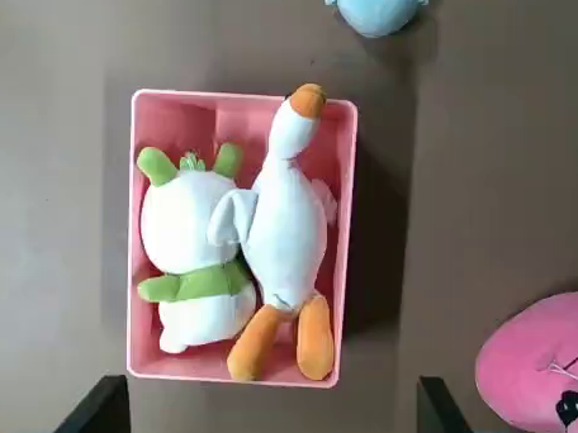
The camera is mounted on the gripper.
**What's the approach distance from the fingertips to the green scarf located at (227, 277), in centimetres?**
38.9 centimetres from the fingertips.

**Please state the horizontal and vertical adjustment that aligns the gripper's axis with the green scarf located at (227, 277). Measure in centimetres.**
The gripper should go 7.8 centimetres to the left and 6.7 centimetres down.

